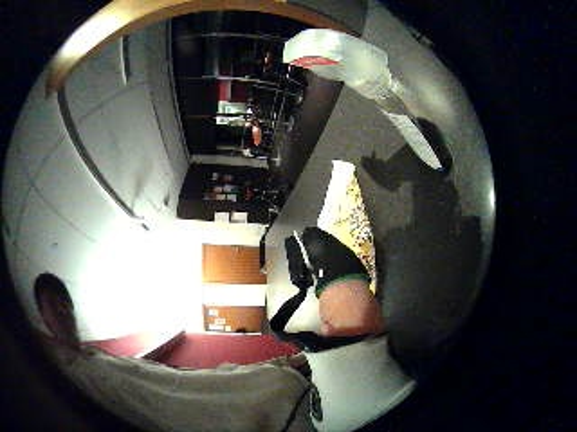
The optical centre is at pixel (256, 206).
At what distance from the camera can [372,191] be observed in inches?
9.11

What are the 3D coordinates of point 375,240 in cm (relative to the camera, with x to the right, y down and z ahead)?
(23.4, 6.6, 21.5)

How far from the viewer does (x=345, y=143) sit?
0.305 metres

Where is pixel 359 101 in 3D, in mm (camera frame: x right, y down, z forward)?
(251, -256, 232)

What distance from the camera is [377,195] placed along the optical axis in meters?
0.218

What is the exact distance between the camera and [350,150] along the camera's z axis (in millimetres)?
288

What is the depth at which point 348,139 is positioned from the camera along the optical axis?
0.291 meters

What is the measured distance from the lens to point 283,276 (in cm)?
64.1

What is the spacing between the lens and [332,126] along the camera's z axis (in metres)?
0.347

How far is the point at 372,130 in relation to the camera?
8.54 inches

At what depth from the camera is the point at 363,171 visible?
0.835 feet

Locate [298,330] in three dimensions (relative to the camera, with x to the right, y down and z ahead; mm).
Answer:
(169, 496, 423)
